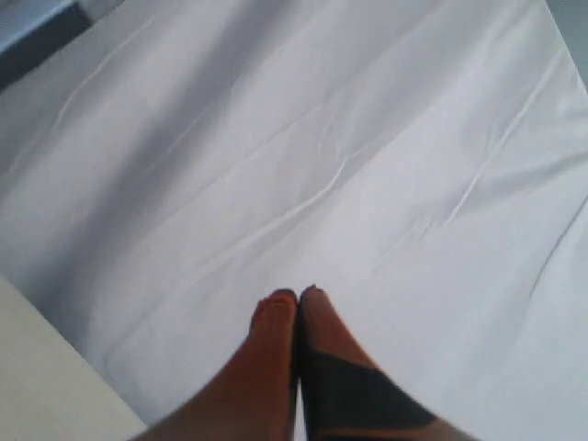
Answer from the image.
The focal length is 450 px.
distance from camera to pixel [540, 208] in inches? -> Around 32.3 inches.
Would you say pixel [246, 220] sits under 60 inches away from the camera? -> Yes.
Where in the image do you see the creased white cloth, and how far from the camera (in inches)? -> [368, 138], 29.1 inches
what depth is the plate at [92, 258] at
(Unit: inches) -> No plate in this image.
